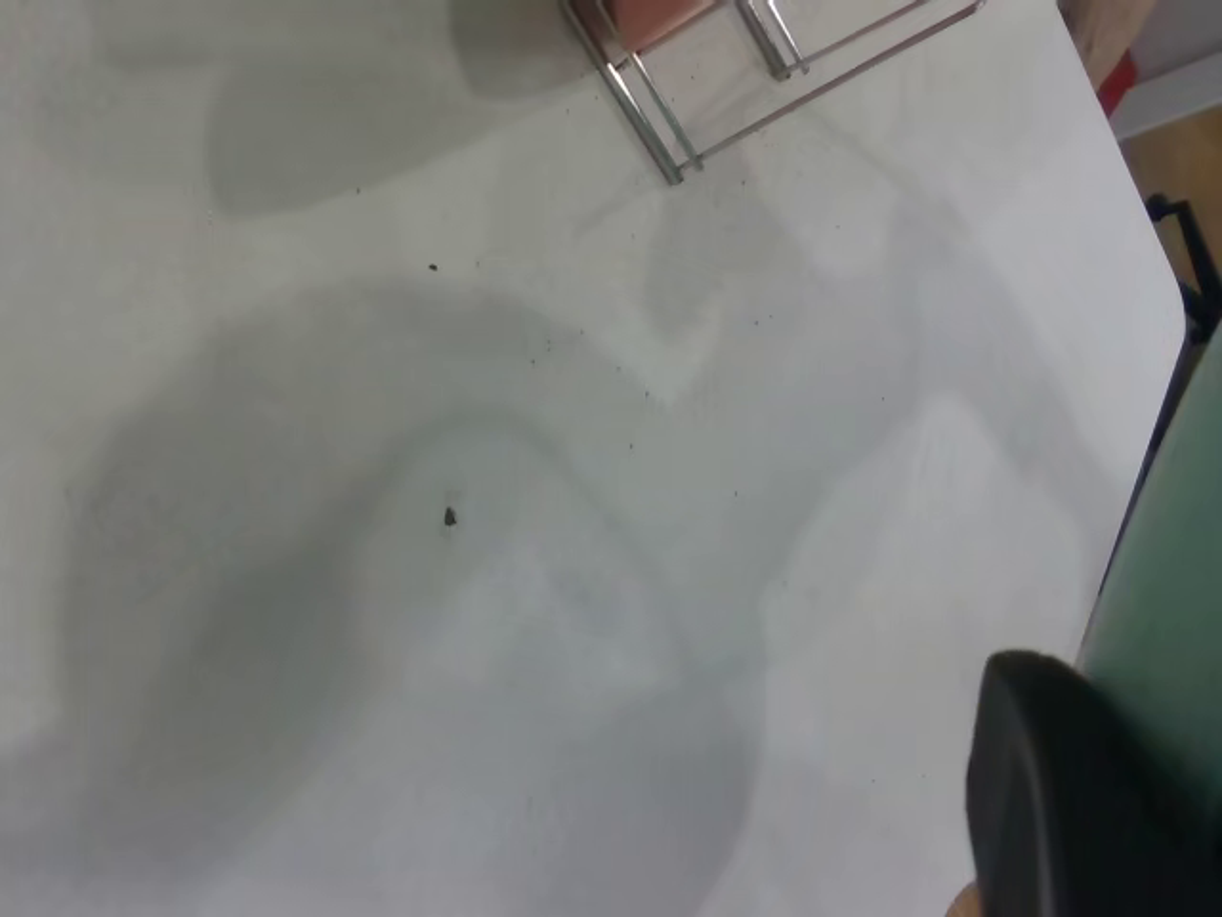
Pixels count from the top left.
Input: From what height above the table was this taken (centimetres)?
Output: 23.9 centimetres
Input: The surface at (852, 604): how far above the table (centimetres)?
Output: 0.0 centimetres
